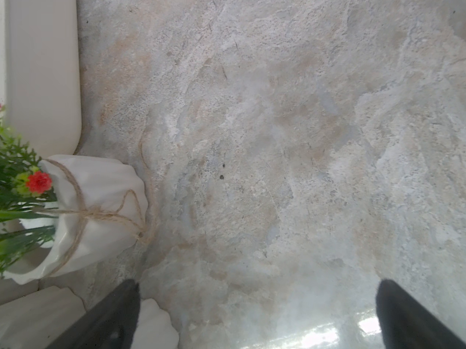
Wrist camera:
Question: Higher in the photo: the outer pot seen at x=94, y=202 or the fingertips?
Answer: the outer pot seen at x=94, y=202

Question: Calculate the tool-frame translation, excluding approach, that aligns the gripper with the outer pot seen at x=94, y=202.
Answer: 13.9 cm left; 3.8 cm down

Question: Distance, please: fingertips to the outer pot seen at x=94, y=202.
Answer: about 17.7 cm

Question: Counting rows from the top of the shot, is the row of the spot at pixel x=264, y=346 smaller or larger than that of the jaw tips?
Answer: larger

